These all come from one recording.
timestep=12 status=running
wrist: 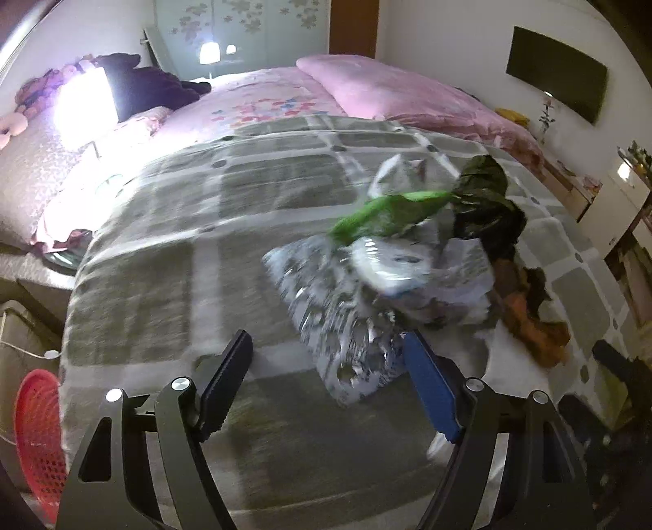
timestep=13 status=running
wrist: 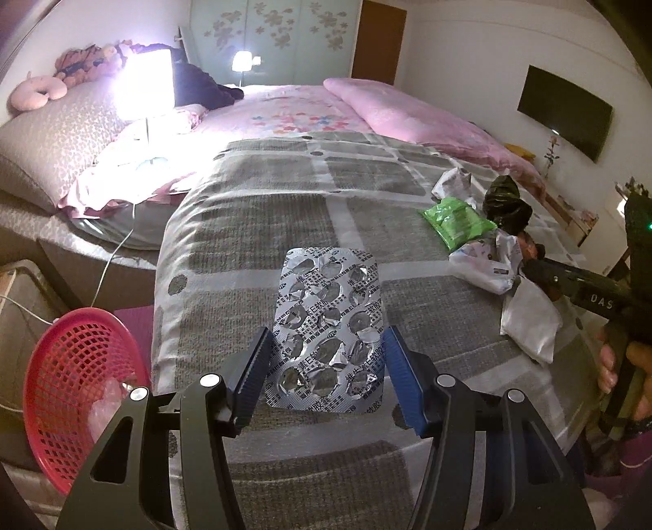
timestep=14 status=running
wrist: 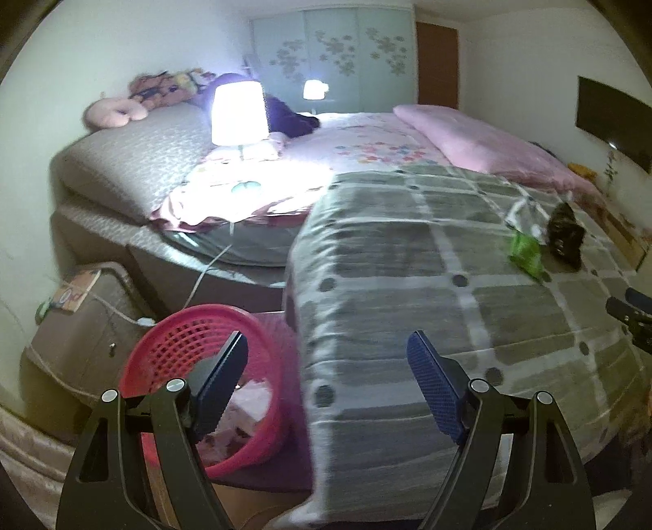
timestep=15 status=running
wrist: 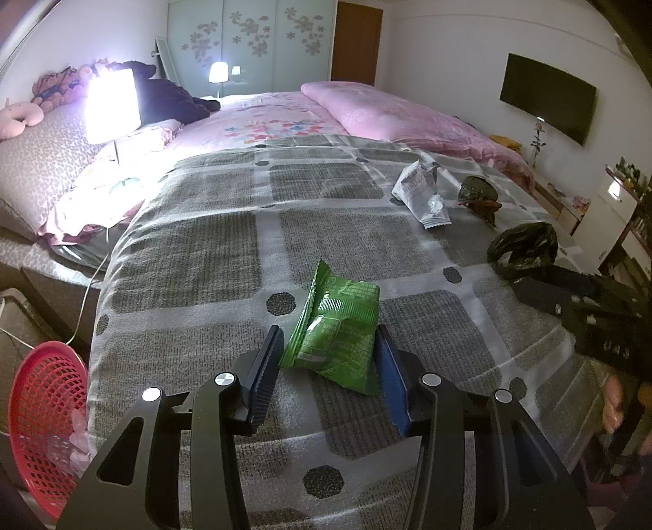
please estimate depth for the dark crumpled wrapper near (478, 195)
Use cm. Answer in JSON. {"answer_cm": 22.4}
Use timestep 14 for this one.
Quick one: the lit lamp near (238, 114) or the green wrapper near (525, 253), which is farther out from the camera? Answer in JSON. {"answer": "lit lamp"}
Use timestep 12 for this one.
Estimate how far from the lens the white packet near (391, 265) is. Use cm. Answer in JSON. {"answer_cm": 11.3}
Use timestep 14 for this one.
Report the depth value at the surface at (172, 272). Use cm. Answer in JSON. {"answer_cm": 68.3}
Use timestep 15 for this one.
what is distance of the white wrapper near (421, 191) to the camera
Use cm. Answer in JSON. {"answer_cm": 21.5}
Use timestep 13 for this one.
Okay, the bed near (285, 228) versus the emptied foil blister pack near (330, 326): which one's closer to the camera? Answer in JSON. {"answer": "emptied foil blister pack"}
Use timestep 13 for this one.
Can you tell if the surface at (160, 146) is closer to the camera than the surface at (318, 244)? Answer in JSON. {"answer": false}
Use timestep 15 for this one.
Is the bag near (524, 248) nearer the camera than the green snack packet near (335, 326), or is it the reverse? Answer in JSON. {"answer": "green snack packet"}
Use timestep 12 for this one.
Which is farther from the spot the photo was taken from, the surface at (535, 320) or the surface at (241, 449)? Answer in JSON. {"answer": "surface at (535, 320)"}
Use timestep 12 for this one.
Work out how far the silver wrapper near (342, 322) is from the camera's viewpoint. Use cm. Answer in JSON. {"answer_cm": 11.5}
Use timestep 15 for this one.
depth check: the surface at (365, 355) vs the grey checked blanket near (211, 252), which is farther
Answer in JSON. {"answer": "grey checked blanket near (211, 252)"}
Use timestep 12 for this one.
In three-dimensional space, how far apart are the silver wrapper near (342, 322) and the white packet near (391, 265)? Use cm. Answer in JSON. {"answer_cm": 3.5}
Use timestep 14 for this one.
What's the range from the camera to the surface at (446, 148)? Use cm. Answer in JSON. {"answer_cm": 84.6}
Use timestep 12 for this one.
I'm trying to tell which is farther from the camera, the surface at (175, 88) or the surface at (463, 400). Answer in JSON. {"answer": "surface at (175, 88)"}
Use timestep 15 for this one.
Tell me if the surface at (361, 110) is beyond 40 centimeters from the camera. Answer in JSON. {"answer": true}
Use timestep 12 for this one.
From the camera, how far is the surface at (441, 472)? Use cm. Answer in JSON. {"answer_cm": 8.3}
